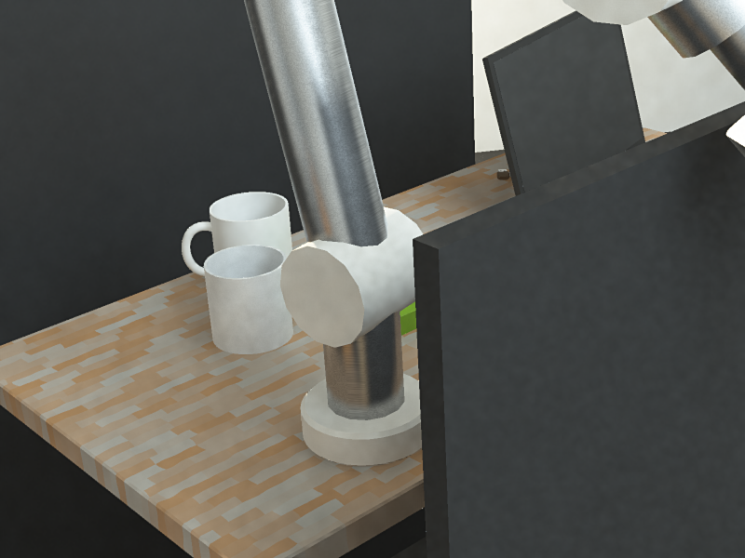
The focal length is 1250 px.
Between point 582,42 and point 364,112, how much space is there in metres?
0.457

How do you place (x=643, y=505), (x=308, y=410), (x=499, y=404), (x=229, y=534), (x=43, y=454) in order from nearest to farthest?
1. (x=499, y=404)
2. (x=643, y=505)
3. (x=229, y=534)
4. (x=308, y=410)
5. (x=43, y=454)

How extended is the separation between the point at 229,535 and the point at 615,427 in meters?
0.365

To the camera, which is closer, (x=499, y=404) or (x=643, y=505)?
(x=499, y=404)

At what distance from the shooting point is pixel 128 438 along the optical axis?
117.1cm

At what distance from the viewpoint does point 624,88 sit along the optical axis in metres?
1.744

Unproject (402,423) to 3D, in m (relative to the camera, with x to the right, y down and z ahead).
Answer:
(0.027, 0.128, 1.103)

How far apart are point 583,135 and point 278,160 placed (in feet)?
1.639

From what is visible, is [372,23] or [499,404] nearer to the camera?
[499,404]

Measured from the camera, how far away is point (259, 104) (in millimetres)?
1858

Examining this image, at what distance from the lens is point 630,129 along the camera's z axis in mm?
1756

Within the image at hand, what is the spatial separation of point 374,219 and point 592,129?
0.698 meters

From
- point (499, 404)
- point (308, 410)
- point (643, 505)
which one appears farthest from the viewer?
point (308, 410)

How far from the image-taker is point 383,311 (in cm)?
105.5

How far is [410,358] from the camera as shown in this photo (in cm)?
128.0

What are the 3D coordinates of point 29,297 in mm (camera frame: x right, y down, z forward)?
(-466, 25, 1693)

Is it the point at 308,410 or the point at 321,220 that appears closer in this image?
the point at 321,220

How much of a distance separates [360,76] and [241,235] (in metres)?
0.659

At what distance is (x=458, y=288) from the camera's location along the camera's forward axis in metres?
0.673

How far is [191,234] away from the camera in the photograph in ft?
4.646

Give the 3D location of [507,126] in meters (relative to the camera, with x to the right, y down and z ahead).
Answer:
(0.163, -0.184, 1.500)

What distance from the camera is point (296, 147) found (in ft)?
3.367

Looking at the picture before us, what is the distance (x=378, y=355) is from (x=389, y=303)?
0.054m
